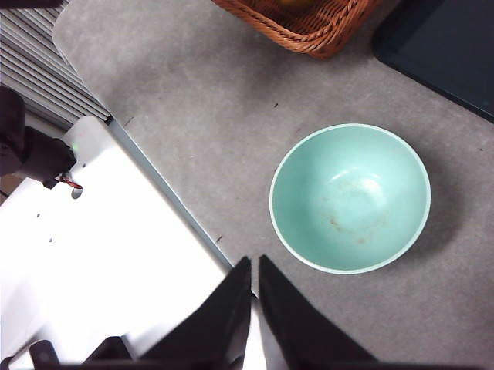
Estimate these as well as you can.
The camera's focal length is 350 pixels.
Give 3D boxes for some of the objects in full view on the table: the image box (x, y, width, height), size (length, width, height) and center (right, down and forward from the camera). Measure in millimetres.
mint green bowl: [269, 123, 162, 151]; [121, 118, 48]; [86, 15, 294] mm

